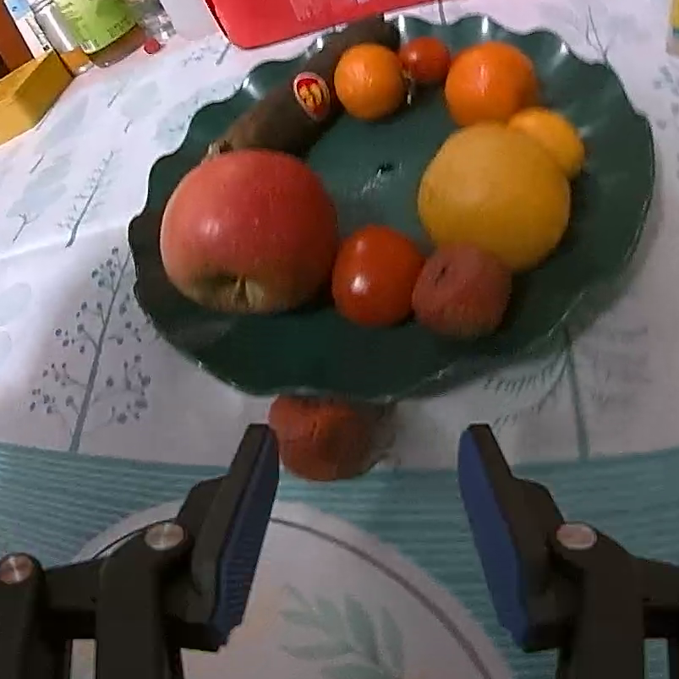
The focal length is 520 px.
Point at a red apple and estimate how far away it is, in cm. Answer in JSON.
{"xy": [248, 229], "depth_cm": 16.2}
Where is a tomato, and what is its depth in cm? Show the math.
Location: (376, 276)
Endpoints: (363, 325), (388, 227)
Apparent size = √((388 - 363)² + (325 - 227)²) = 101 px
True size ≈ 3.5 cm
Distance from the camera = focal length × true size / apparent size = 520 × 3.5 / 101 = 18.0 cm
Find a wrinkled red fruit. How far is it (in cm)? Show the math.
Location: (461, 290)
Endpoints: (418, 278), (507, 308)
Apparent size = √((507 - 418)² + (308 - 278)²) = 94 px
True size ≈ 2.9 cm
Distance from the camera = focal length × true size / apparent size = 520 × 2.9 / 94 = 16.0 cm
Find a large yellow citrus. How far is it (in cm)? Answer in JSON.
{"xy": [493, 195], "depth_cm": 15.8}
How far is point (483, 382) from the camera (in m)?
0.171
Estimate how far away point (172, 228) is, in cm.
17.0
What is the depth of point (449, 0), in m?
0.345
